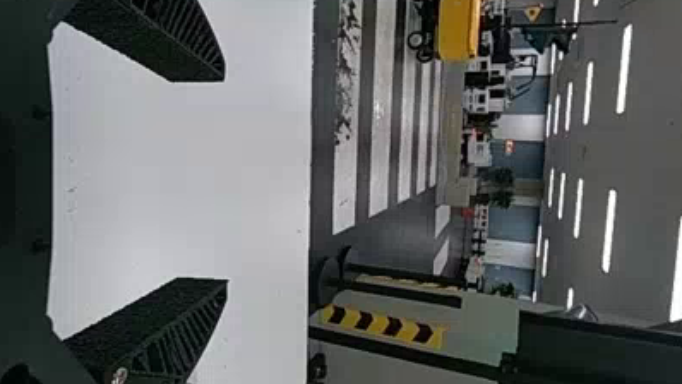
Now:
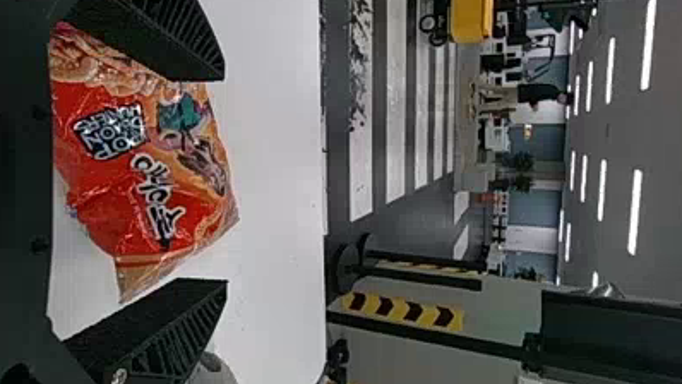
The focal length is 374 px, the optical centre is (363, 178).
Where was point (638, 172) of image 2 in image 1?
[613, 192]
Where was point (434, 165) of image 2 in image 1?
[417, 179]
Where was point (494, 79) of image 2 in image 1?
[478, 96]
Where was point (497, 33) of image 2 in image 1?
[482, 51]
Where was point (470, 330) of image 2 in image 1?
[448, 347]
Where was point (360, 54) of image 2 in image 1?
[348, 67]
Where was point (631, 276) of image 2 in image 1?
[604, 294]
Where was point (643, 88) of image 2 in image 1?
[619, 111]
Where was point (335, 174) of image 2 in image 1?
[318, 186]
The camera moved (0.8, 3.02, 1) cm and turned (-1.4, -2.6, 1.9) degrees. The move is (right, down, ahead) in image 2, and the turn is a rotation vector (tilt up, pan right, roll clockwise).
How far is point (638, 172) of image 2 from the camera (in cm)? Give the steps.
Same point in image 1: (613, 192)
Lens distortion: small
Corrected for the turn = (613, 192) rotated by (1.4, 2.6, -1.9) degrees = (638, 174)
Disparity in y = 174 - 172 = 2 px, too small to triangulate
Depth: about 525.7 cm
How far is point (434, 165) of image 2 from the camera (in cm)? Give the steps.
Same point in image 1: (417, 179)
Lens distortion: small
Corrected for the turn = (417, 179) rotated by (1.4, 2.6, -1.9) degrees = (434, 168)
Disparity in y = 168 - 165 = 3 px, too small to triangulate
Depth: about 489.8 cm
